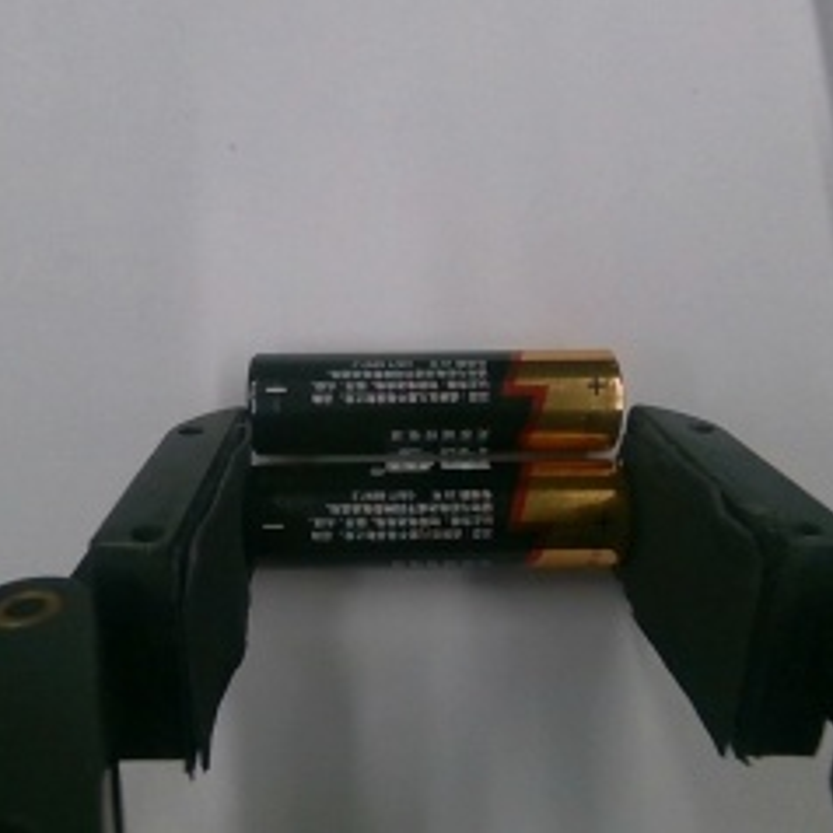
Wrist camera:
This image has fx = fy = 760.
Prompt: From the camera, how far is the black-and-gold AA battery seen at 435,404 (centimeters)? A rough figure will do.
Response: 9 cm

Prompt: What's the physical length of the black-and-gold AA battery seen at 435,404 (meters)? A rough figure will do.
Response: 0.04 m

